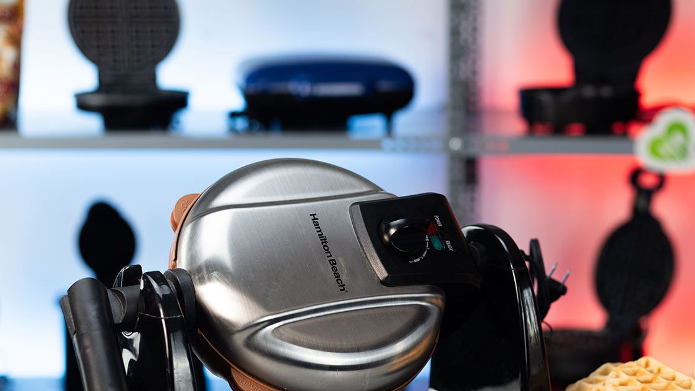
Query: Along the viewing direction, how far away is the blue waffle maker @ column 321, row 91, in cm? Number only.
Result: 215.4
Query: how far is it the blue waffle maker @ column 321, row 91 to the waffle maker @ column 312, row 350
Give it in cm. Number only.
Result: 113.5
